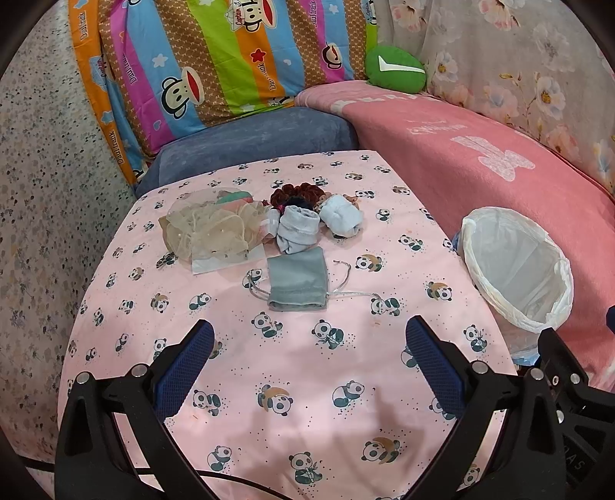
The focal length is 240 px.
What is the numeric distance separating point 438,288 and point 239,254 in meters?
0.28

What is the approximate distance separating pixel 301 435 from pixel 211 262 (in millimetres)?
266

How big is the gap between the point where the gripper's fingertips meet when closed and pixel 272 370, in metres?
0.14

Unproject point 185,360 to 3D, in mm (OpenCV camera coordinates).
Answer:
(-49, 45, 79)

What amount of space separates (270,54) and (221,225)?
0.97 m

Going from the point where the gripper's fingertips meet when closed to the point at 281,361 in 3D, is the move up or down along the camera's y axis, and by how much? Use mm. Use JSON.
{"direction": "down", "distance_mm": 84}

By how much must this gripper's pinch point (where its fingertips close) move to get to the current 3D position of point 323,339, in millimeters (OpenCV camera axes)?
(17, 62, 115)

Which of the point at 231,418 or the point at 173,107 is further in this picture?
the point at 173,107

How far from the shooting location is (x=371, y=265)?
0.31 m

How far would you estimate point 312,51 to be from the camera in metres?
0.84

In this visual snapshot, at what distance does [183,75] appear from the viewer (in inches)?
26.05

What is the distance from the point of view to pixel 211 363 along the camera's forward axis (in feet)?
0.76

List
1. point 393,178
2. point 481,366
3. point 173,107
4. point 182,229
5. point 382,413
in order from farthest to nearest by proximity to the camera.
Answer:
point 173,107 → point 393,178 → point 182,229 → point 382,413 → point 481,366

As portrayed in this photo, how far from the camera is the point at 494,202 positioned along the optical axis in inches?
15.32

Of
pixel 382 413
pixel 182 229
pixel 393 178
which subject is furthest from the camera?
pixel 393 178

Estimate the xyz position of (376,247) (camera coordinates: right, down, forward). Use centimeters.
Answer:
(9.7, -0.3, 32.7)

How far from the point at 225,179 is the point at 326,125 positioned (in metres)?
0.48

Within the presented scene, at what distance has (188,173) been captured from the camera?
63.1 cm

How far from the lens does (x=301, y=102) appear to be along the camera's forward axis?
998 millimetres

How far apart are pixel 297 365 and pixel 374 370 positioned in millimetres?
80

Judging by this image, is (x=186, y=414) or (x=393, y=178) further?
(x=393, y=178)

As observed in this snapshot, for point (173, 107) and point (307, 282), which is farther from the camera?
point (173, 107)

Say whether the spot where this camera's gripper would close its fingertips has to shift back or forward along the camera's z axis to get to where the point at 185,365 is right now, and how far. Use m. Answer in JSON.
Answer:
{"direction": "back", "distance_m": 0.053}

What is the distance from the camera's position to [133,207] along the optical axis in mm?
512

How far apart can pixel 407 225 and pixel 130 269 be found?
0.49 m

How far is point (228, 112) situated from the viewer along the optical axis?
2.943 feet

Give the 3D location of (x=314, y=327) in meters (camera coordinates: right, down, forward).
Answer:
(0.007, 0.087, 0.256)
